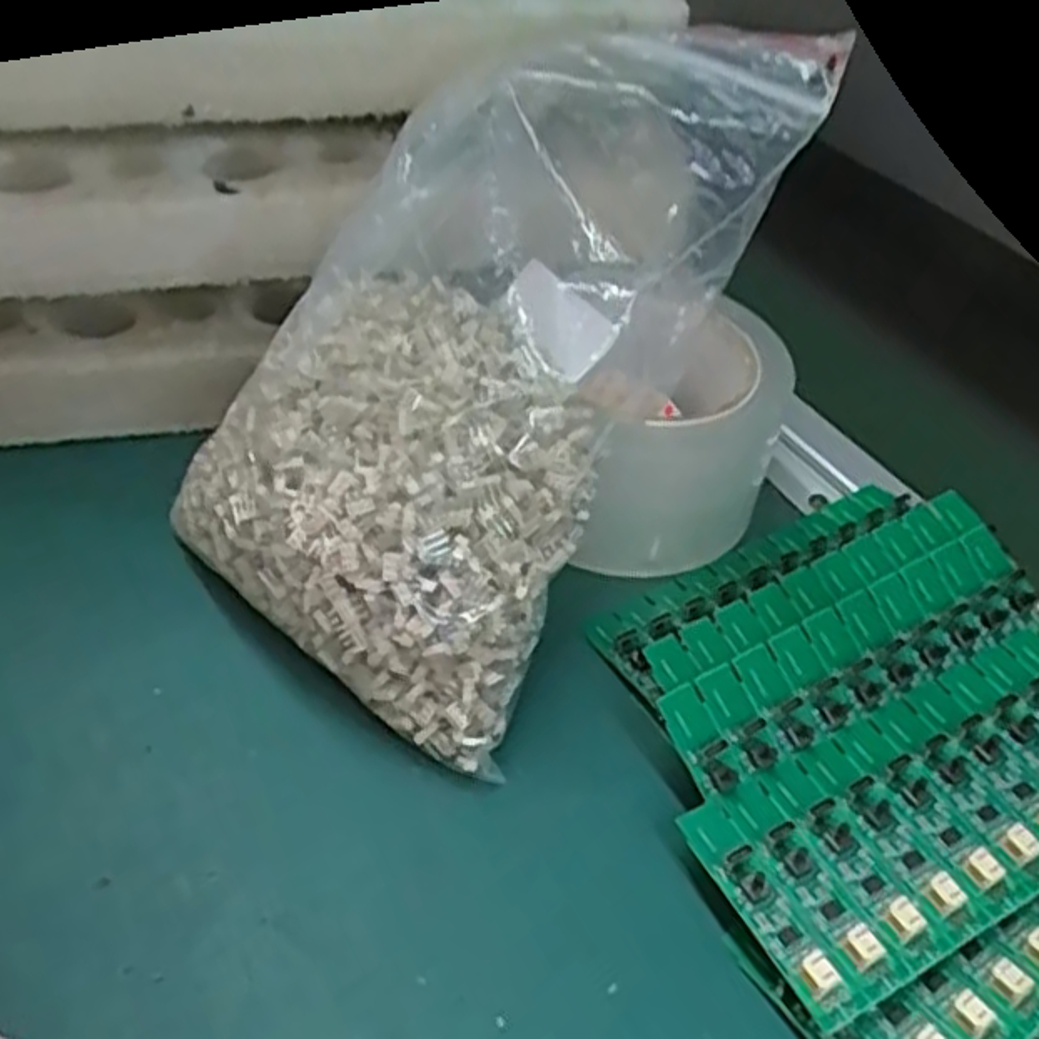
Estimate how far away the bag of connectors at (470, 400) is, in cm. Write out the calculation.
Opposite edges: (794, 33), (431, 759)
Physical size ≈ 23.8 cm
Size in pixels = √((794 − 431)² + (759 − 33)²) = 812 px
Focal length ≈ 1030 px
Distance from the camera = focal length × physical size ÷ size in pixels = 1030 × 23.8 ÷ 812 = 30.2 cm
